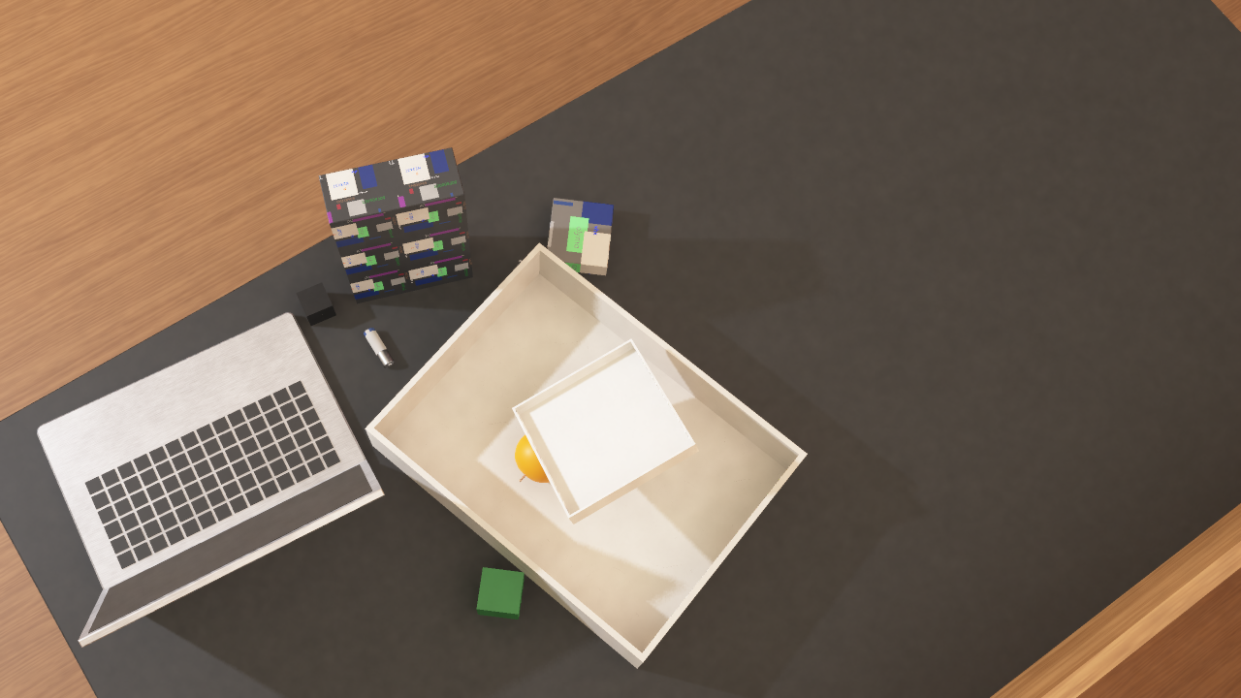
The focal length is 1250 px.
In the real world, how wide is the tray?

0.16 m.

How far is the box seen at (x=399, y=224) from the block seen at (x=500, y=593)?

0.42 m.

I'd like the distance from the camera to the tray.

1.40 m.

